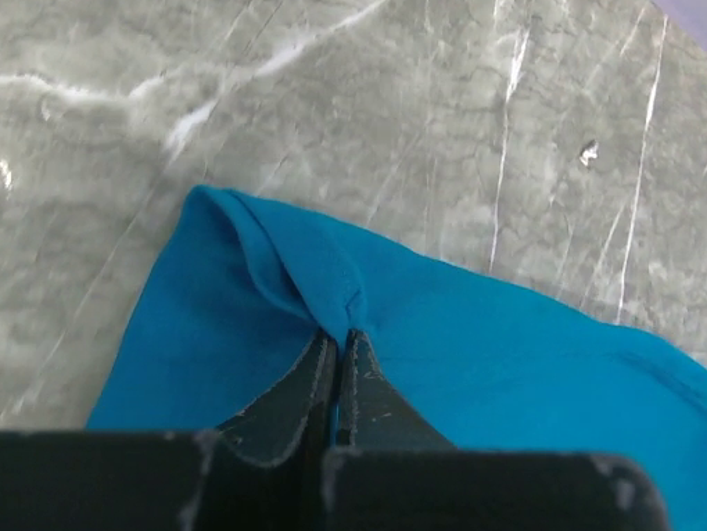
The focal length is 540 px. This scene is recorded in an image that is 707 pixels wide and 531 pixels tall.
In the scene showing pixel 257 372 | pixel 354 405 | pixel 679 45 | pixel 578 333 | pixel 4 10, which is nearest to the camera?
pixel 354 405

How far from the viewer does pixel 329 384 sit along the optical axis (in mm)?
101

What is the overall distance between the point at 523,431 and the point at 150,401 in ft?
0.554

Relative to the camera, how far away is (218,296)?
6.84 inches

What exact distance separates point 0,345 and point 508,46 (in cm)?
21.5

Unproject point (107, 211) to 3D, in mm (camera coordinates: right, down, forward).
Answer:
(-72, -16, 161)

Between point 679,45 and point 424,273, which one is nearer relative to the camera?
point 424,273

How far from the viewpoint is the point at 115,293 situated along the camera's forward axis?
16.4 centimetres

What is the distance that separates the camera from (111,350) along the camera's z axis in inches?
6.48

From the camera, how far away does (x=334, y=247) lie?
17.6cm

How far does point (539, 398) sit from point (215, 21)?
209 mm

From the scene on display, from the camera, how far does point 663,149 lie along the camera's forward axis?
11.46 inches

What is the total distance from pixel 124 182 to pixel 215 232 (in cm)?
3.0

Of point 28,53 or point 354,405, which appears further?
point 28,53

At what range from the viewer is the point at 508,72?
0.232 metres

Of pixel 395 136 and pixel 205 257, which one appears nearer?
pixel 205 257

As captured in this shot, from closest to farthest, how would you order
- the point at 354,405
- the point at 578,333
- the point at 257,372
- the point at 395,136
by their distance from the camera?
the point at 354,405
the point at 257,372
the point at 395,136
the point at 578,333

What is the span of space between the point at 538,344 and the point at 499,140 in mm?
92

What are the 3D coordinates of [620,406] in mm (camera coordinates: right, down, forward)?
(144, 76, 286)

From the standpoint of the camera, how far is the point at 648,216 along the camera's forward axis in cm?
29.1

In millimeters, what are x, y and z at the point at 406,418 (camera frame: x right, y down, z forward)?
(9, 24, 86)

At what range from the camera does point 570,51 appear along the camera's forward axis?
0.249 m

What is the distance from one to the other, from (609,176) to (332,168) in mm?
157
